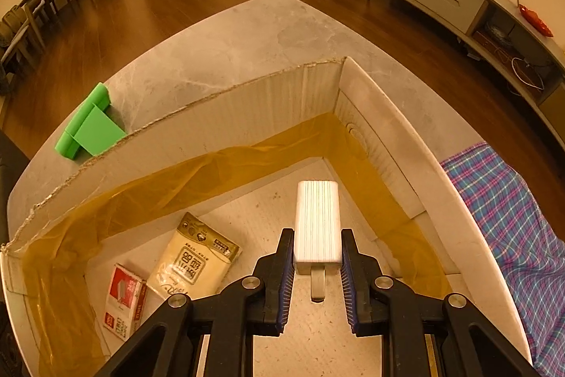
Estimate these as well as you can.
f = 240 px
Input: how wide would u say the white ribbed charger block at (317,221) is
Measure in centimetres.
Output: About 2 centimetres.
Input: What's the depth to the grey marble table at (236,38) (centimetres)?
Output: Maybe 30 centimetres.
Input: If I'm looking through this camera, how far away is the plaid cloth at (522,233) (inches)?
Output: Approximately 9 inches.
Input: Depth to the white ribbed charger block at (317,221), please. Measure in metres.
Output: Estimated at 0.11 metres.
